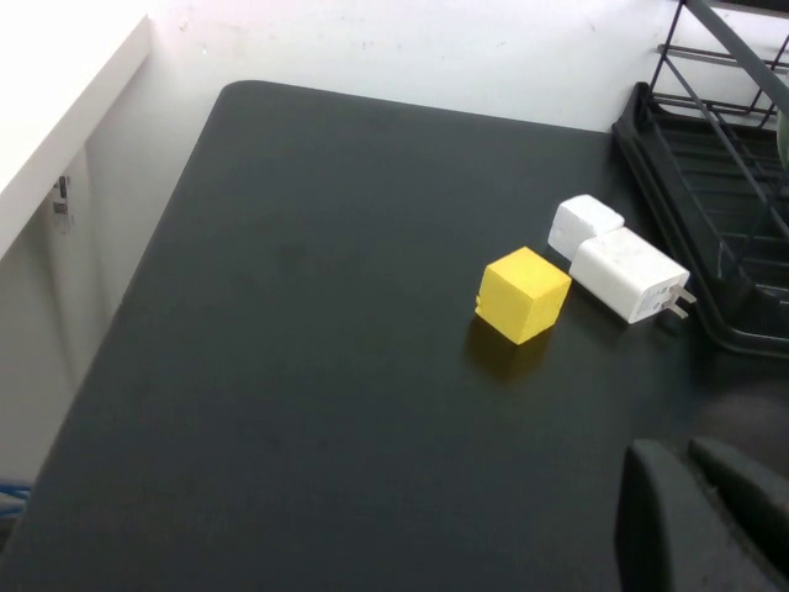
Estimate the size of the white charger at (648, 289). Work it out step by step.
Physical size: about 7.9 cm
Opposite edges: (582, 242), (685, 315)
Size in the image = sqrt((685 - 582)^2 + (315 - 242)^2) = 126 px
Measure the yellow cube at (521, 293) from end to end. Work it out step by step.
Physical size: about 5.0 cm
Opposite edges: (497, 330), (544, 260)
Size in the image = sqrt((544 - 497)^2 + (330 - 260)^2) = 84 px
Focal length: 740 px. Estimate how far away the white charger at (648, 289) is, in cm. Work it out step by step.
Depth = focal length * physical size / size in the image = 740 * 7.9 / 126 = 46.4 cm
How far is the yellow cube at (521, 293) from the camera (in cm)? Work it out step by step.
Depth = focal length * physical size / size in the image = 740 * 5.0 / 84 = 44.0 cm
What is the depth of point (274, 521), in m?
0.323
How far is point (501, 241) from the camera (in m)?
0.521
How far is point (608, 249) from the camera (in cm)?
47.7
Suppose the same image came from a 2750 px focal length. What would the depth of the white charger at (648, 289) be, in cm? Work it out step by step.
Depth = focal length * physical size / size in the image = 2750 * 7.9 / 126 = 172.4 cm
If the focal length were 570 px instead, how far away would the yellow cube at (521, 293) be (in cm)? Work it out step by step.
Depth = focal length * physical size / size in the image = 570 * 5.0 / 84 = 33.9 cm
